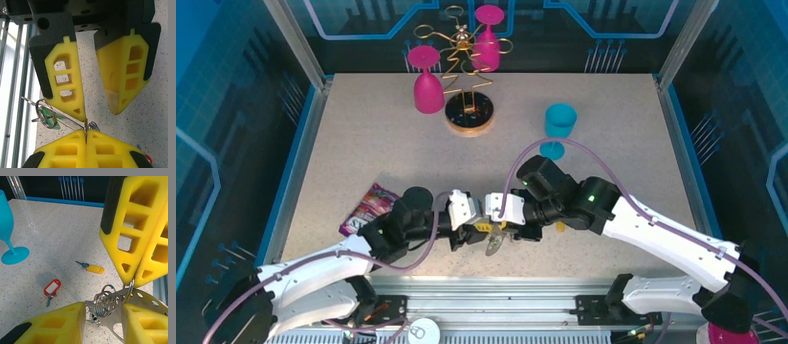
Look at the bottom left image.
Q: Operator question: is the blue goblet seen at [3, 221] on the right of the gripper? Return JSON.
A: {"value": false}
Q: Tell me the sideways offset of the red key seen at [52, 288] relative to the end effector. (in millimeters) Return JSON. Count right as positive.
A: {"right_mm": -111}
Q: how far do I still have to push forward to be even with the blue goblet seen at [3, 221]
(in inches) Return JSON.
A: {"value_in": 9.2}
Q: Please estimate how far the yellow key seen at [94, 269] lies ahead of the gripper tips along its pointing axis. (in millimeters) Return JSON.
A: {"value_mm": 230}
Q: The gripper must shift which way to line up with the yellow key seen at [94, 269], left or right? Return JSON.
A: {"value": "left"}
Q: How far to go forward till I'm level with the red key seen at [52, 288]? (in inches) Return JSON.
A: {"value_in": 6.6}
